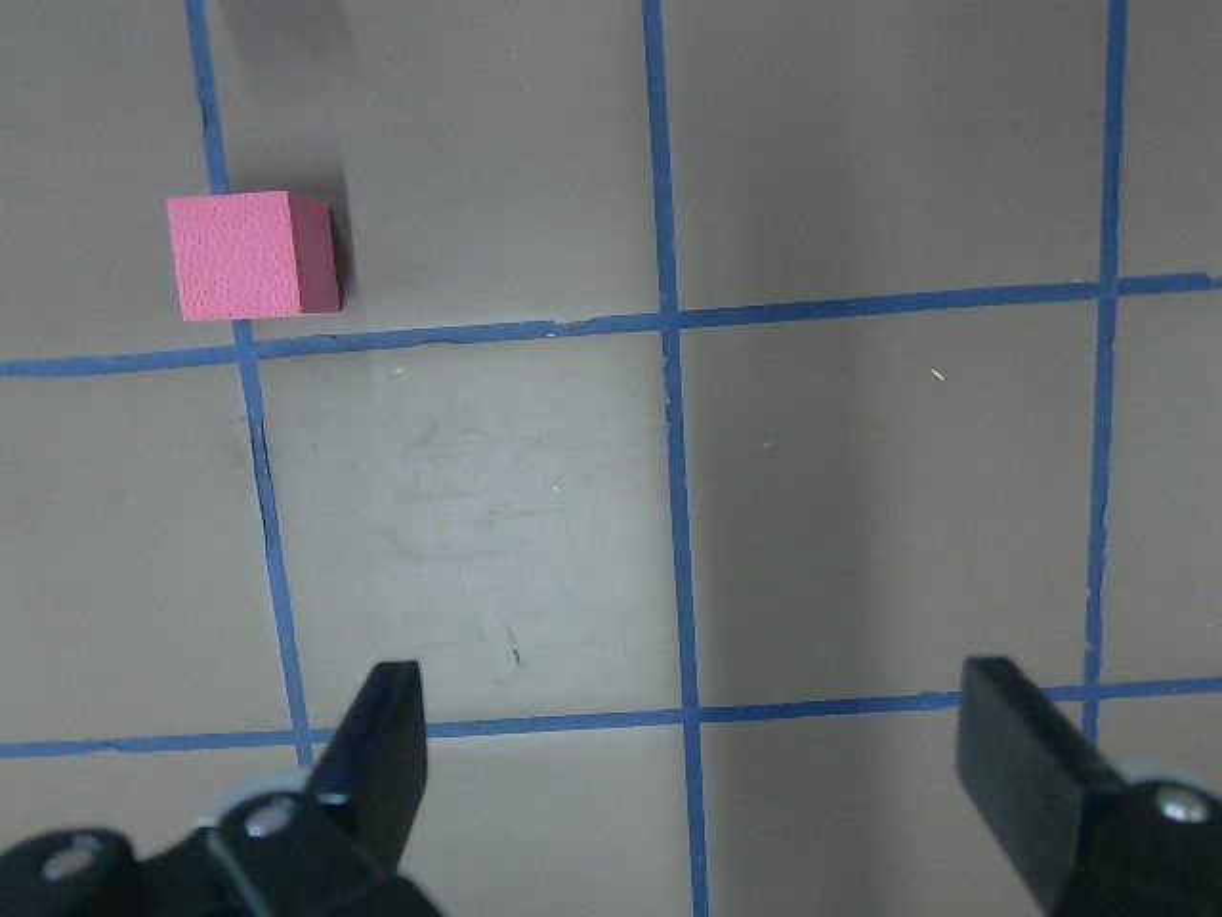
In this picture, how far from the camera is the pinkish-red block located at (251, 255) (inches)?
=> It's roughly 17.2 in from the lens.
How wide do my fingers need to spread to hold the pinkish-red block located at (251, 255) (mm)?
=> Approximately 81 mm.
